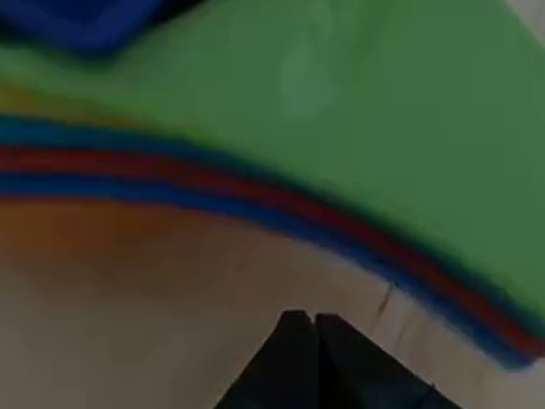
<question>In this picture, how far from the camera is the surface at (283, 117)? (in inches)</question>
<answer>2.7 inches</answer>
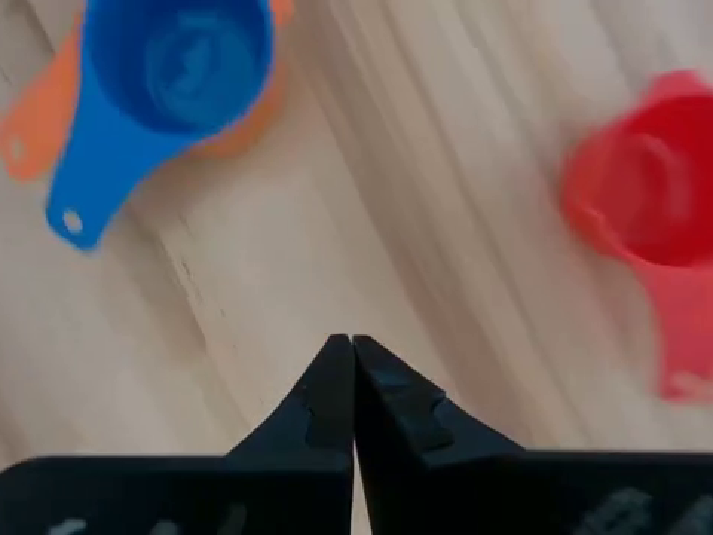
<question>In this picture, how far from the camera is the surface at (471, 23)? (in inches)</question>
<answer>9.9 inches</answer>
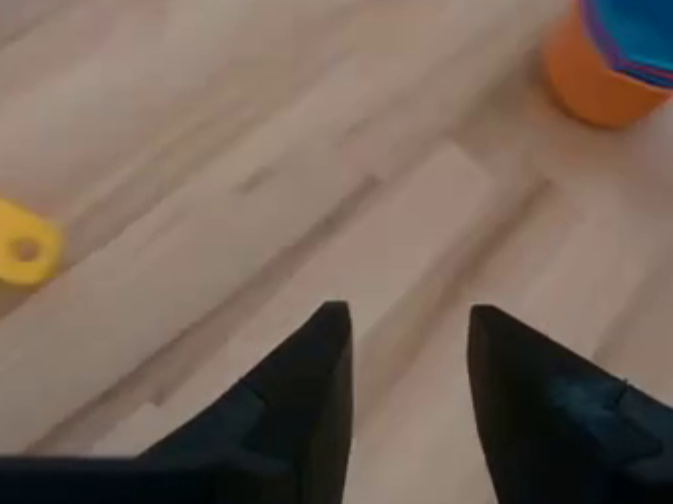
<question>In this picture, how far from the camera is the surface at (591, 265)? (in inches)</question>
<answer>13.7 inches</answer>
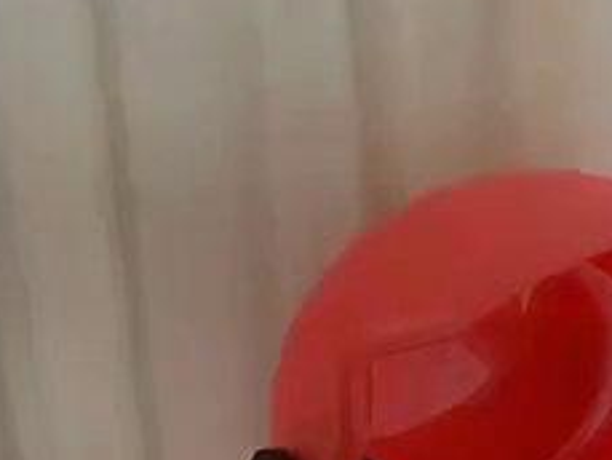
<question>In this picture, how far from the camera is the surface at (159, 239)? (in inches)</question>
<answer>5.4 inches</answer>
